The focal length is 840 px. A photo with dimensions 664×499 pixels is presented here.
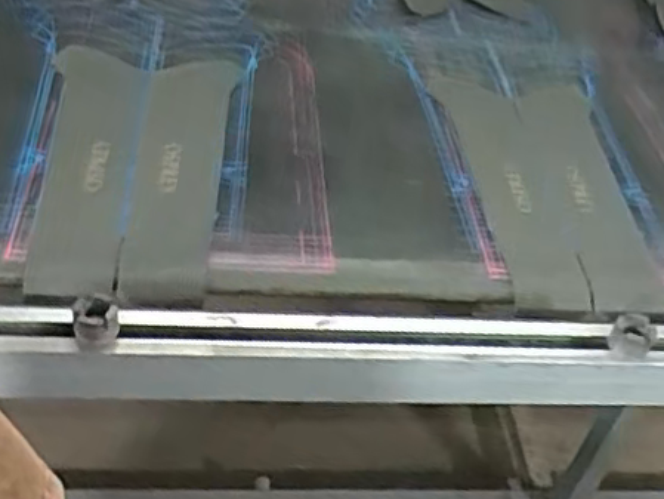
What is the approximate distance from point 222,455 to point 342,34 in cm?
72.6

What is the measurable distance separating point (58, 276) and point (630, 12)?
0.959 m

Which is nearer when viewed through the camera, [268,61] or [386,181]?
[386,181]

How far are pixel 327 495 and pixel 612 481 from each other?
54.5 cm

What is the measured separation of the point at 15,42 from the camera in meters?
1.109

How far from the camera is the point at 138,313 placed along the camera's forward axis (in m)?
0.726

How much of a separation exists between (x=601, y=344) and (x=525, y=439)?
0.859 meters

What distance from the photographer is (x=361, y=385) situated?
0.747 meters

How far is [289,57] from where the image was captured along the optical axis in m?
1.132

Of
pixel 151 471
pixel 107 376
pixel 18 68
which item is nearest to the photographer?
pixel 107 376

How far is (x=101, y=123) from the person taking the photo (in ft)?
3.193

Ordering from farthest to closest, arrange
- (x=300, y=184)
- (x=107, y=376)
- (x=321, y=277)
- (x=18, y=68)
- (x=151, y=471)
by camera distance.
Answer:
1. (x=151, y=471)
2. (x=18, y=68)
3. (x=300, y=184)
4. (x=321, y=277)
5. (x=107, y=376)

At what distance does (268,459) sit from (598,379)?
31.58 inches

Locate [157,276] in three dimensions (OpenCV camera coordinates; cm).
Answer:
(-17.1, 2.6, 82.0)

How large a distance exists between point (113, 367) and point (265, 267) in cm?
19.0

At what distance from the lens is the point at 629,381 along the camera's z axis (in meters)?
0.758

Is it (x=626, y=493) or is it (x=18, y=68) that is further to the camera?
(x=626, y=493)

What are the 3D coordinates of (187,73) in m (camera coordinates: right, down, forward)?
(-0.184, -0.223, 1.066)

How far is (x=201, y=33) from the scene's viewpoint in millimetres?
1160

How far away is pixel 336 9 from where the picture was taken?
4.294ft

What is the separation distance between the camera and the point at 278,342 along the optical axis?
72.1 centimetres

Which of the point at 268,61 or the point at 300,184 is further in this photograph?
the point at 268,61

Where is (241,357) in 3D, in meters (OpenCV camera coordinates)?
(-0.077, 0.092, 0.717)
